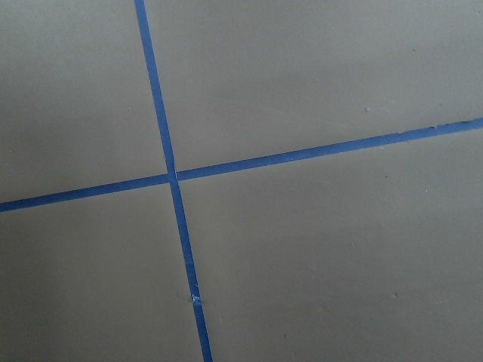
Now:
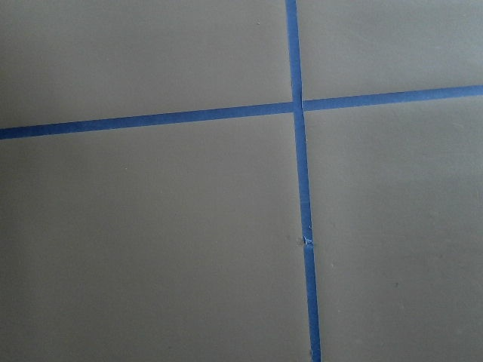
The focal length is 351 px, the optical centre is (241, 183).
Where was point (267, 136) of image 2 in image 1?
[149, 205]
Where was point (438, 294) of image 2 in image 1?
[326, 344]
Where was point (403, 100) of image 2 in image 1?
[268, 163]
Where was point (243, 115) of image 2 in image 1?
[126, 189]
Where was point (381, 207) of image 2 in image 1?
[260, 263]
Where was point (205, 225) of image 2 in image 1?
[103, 288]
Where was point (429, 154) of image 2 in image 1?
[300, 211]
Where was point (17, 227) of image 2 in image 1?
out of view
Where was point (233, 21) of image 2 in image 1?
[109, 109]
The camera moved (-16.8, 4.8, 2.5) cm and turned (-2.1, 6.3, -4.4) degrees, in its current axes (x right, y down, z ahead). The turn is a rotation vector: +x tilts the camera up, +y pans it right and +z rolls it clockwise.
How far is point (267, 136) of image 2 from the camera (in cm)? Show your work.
In image 1: (149, 205)
Lens distortion: small
With the camera's turn undone = (149, 205) rotated by (2.1, -6.3, 4.4) degrees = (106, 184)
Parallax in x = 106 − 267 = -161 px
Pixels from centre = 106 − 241 = -135 px
Depth = (focal length × move right − pixels from centre × move ahead) ÷ parallax = (351 × (-16.8) − (-135) × 2.5) ÷ (-161) = (-5896.8 − (-337.5)) ÷ (-161) = -5559.3 ÷ (-161) = 34.5 cm
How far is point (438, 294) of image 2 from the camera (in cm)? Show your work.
In image 1: (326, 344)
Lens distortion: small
With the camera's turn undone = (326, 344) rotated by (2.1, -6.3, 4.4) degrees = (273, 330)
Parallax in x = 273 − 438 = -165 px
Pixels from centre = 273 − 241 = 32 px
Depth = (focal length × move right − pixels from centre × move ahead) ÷ parallax = (351 × (-16.8) − 32 × 2.5) ÷ (-165) = (-5896.8 − 80) ÷ (-165) = -5976.8 ÷ (-165) = 36.2 cm
